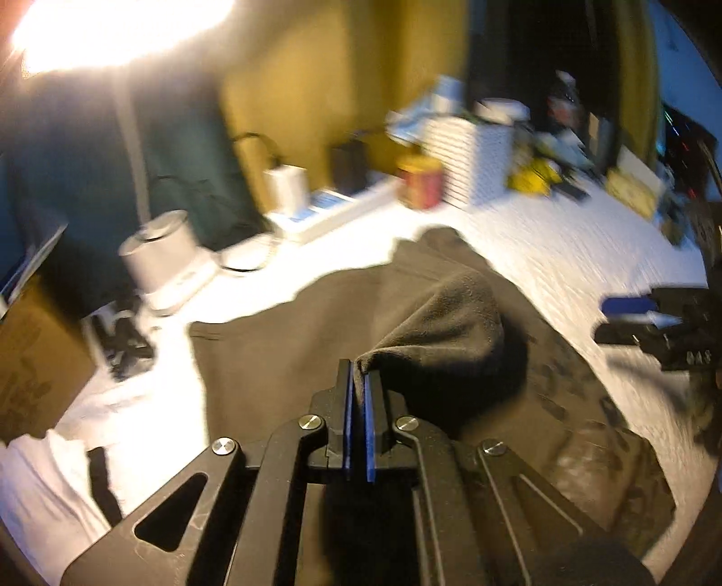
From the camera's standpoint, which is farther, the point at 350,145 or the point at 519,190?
the point at 519,190

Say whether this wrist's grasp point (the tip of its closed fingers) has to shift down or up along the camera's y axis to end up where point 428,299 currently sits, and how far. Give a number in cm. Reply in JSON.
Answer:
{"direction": "up", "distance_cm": 3.4}

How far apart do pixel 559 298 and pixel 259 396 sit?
0.902 ft

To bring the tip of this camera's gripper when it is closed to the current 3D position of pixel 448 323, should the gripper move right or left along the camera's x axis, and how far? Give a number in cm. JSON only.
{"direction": "right", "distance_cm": 4.9}

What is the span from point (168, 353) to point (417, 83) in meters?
0.438

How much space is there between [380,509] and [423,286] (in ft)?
0.452

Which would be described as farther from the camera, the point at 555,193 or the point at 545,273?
the point at 555,193

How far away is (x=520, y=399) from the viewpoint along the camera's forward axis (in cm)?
14.9

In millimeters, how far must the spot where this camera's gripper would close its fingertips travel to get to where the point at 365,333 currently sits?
71

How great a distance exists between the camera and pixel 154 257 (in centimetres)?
24.7

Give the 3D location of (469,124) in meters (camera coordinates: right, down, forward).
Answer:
(0.134, -0.209, 0.268)

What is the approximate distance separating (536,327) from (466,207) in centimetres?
21.2

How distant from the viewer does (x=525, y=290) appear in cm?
23.3

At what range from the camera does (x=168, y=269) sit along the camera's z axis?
269 mm

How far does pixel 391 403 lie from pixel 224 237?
33.3cm

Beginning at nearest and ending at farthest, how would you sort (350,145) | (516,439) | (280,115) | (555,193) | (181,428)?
1. (516,439)
2. (181,428)
3. (280,115)
4. (350,145)
5. (555,193)

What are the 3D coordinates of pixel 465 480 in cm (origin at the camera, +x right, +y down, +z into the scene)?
(2.7, 4.6, 5.5)

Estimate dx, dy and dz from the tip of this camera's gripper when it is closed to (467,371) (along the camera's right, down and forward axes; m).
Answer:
(0.057, 0.004, 0.004)

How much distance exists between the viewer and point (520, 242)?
0.285 m

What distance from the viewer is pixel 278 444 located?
0.217 feet

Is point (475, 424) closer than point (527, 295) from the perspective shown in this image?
Yes

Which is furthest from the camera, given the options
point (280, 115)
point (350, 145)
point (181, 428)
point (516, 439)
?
point (350, 145)

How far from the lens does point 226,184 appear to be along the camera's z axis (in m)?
0.294

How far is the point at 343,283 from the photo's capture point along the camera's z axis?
242 millimetres

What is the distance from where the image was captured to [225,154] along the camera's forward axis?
0.269m

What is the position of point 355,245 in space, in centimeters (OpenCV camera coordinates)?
(-0.3, -5.9, 30.8)

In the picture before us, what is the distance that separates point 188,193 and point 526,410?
390 mm
